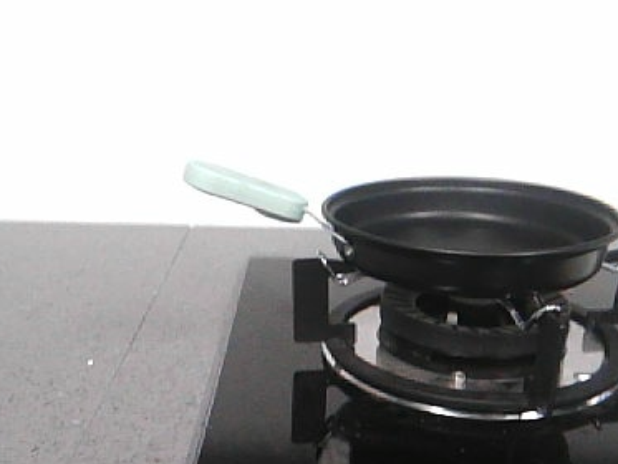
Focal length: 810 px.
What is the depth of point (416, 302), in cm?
46.8
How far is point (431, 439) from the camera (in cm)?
40.0
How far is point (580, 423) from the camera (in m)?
0.417
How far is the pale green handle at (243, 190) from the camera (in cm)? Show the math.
Real size ≈ 6.1 cm
Endpoints: (186, 170), (303, 211)
Size in pixels = √((303 - 186)² + (211 - 170)²) = 124 px
Depth = focal length × real size / size in pixels = 810 × 6.1 / 124 = 39.8 cm
